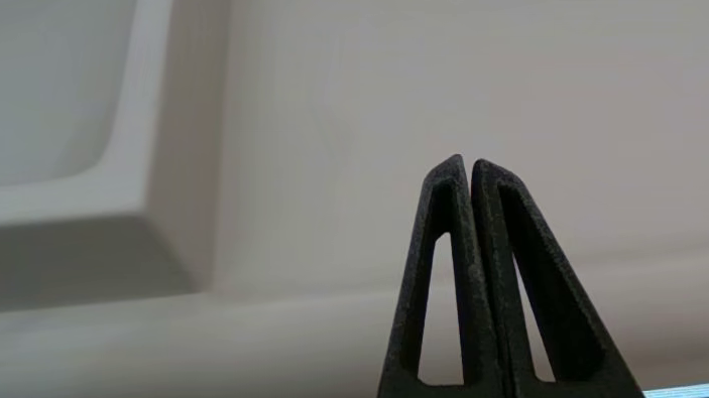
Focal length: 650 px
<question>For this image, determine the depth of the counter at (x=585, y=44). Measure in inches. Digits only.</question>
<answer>11.6</answer>
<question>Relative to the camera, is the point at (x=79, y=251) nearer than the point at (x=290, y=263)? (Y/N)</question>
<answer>Y</answer>
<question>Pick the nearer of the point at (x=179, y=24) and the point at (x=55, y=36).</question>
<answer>point at (x=179, y=24)</answer>
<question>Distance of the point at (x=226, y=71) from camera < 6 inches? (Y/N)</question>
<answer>N</answer>
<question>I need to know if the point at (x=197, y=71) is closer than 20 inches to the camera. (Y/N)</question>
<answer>Y</answer>
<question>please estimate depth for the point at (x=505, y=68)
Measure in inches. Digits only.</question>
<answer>11.5</answer>
